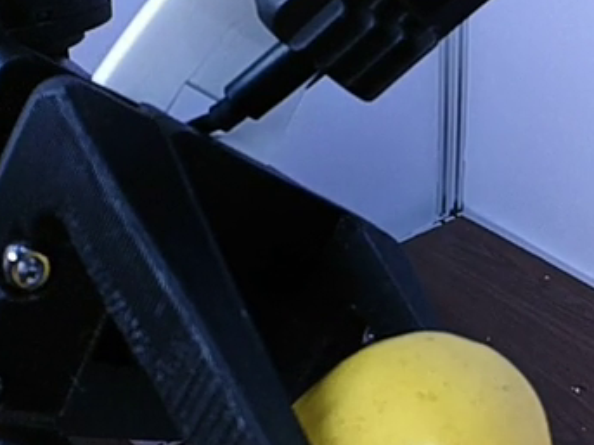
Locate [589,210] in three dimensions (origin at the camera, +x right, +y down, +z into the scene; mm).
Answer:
(388, -18, 715)

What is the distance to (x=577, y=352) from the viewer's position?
610 millimetres

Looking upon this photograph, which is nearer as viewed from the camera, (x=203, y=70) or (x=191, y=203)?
(x=191, y=203)

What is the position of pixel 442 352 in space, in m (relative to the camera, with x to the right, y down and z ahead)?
(0.019, 0.018, 0.076)

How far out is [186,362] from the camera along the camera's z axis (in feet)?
0.202

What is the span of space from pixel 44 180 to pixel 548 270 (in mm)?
783

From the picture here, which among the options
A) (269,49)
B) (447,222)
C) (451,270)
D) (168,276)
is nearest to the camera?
(168,276)

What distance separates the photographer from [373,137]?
2.774ft

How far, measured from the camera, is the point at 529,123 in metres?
0.765

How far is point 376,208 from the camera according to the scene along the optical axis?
903 mm

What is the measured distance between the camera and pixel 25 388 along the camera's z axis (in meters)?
0.084

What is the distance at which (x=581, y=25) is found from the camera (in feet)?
2.098

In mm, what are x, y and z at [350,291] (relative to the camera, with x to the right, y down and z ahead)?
(12, 15, 126)

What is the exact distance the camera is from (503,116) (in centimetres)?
80.3

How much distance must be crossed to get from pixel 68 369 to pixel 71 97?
4.2 centimetres

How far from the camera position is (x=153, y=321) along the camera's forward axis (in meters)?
0.064

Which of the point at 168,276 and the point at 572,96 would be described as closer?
the point at 168,276

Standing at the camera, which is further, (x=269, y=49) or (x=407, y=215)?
(x=407, y=215)

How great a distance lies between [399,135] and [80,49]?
0.484 meters

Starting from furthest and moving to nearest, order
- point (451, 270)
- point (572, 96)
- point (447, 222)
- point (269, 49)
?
1. point (447, 222)
2. point (451, 270)
3. point (572, 96)
4. point (269, 49)

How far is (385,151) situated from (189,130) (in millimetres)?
788

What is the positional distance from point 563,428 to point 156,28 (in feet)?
1.836

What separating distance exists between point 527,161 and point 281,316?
0.739 m
